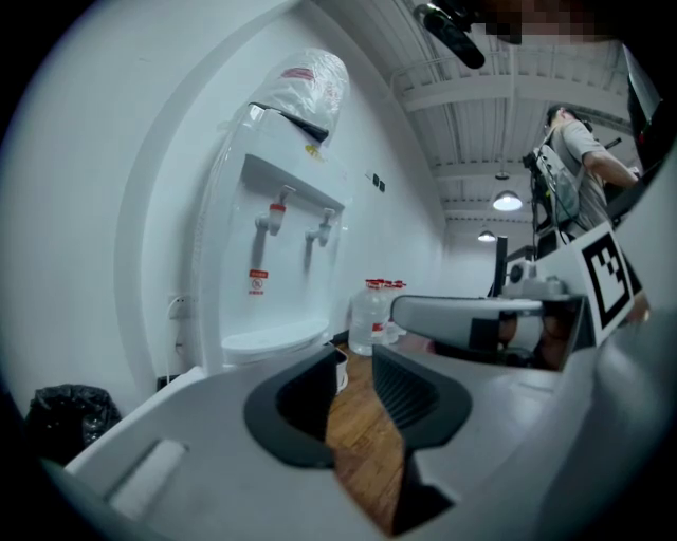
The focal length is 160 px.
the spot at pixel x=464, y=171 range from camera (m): 2.144
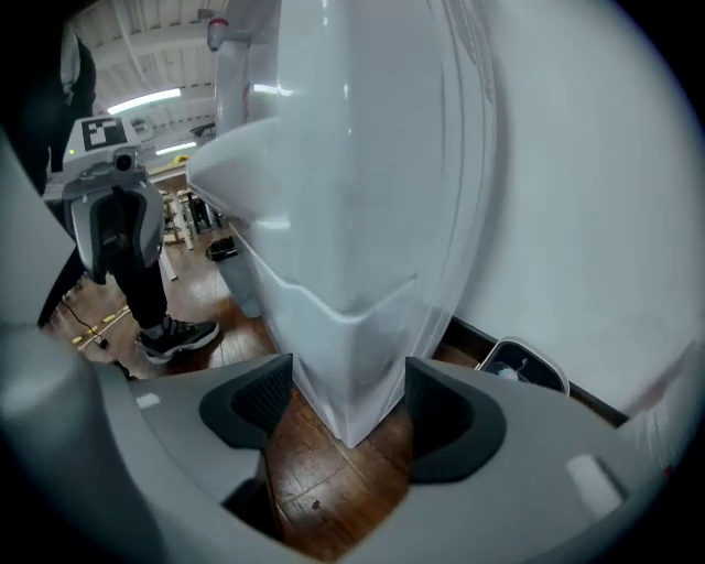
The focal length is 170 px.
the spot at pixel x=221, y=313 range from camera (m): 0.586
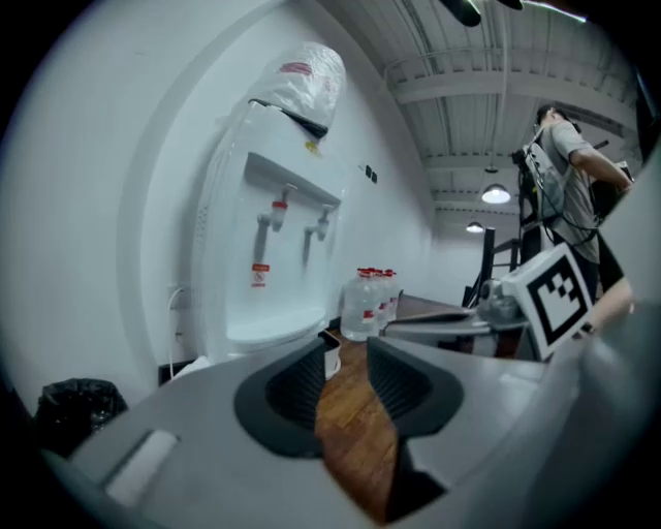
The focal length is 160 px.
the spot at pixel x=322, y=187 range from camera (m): 0.306
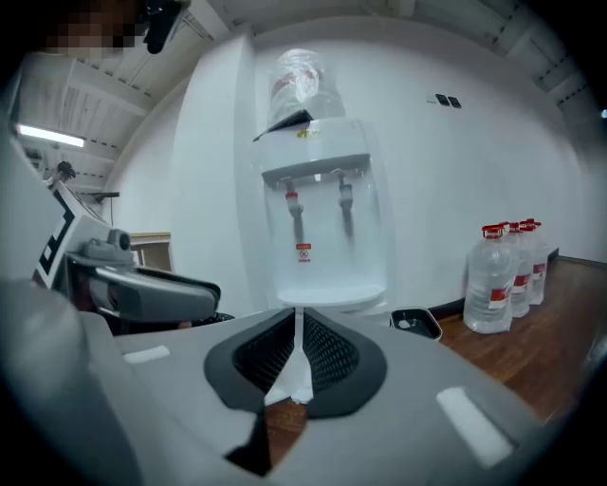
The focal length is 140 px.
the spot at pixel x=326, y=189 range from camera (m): 0.306
